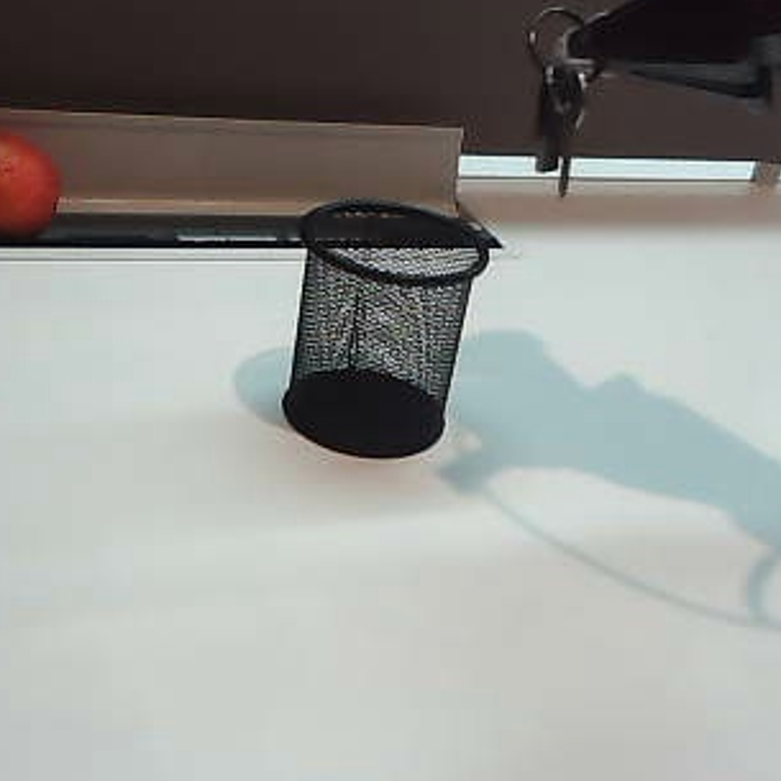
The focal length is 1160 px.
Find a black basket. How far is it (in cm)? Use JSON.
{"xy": [393, 270], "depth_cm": 53.3}
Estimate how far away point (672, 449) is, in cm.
60.8
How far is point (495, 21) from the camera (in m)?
0.85
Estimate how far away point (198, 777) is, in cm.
38.1
